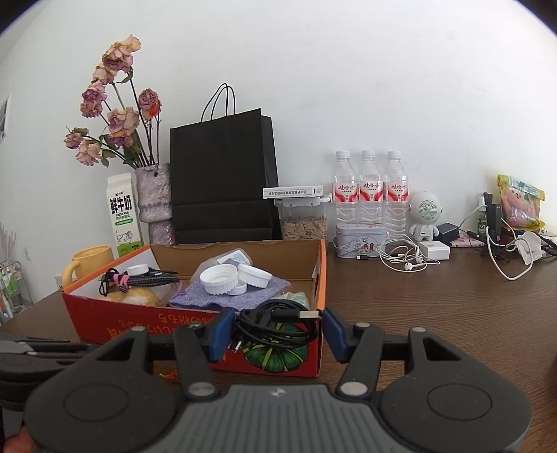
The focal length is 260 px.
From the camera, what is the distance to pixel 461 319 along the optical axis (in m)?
0.261

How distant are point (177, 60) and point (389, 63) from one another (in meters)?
0.614

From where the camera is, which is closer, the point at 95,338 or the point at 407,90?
the point at 95,338

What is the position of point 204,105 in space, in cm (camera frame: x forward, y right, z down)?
(61.9, -20.7, -40.8)

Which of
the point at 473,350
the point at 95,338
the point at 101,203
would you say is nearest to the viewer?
the point at 473,350

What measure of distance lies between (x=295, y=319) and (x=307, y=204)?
40.2 centimetres

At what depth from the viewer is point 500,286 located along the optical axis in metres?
0.317

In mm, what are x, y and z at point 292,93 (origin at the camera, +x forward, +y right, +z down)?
(570, 35, -401)

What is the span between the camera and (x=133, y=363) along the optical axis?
6.5cm

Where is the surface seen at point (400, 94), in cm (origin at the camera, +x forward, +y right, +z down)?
(51.5, 30.6, -39.8)

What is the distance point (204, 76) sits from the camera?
0.593 metres

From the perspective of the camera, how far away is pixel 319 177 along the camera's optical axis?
621mm

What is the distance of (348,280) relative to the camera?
418 millimetres

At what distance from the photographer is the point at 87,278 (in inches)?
11.75

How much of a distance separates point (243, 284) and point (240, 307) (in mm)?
60

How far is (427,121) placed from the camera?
519mm

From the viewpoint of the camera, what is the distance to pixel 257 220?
1.851 ft

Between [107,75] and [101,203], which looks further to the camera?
[101,203]

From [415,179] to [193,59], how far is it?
0.714 metres

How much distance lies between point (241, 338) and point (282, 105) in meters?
0.620

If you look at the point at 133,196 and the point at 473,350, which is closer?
the point at 473,350

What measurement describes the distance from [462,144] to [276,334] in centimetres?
69.9

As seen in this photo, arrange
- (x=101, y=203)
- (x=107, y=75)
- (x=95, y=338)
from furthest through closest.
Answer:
(x=101, y=203)
(x=107, y=75)
(x=95, y=338)
